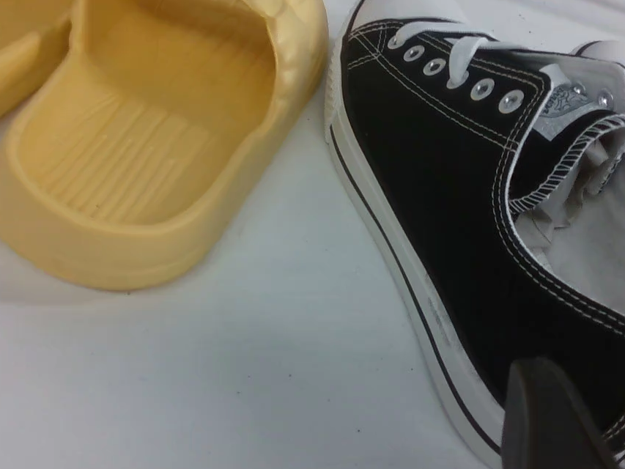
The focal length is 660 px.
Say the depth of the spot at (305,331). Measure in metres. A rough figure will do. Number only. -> 0.24
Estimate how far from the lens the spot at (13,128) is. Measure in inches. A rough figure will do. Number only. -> 9
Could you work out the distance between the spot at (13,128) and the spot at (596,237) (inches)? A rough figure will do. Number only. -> 8
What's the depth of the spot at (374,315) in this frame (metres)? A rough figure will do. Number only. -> 0.26
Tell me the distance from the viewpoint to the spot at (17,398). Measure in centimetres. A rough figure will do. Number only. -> 20
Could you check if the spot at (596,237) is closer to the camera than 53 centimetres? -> Yes.
